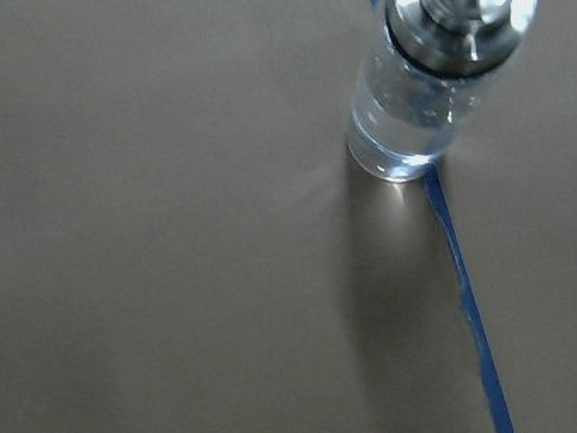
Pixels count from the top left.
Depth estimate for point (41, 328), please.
38.8 centimeters.

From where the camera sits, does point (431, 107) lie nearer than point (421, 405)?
Yes.

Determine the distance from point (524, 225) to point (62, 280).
28.4 centimeters.

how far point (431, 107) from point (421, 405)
18.3 centimeters.

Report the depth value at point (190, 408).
38.3 centimeters.

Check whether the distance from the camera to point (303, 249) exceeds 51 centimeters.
No.

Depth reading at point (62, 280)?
39.2 centimeters.

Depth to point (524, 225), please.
40.3 centimeters.

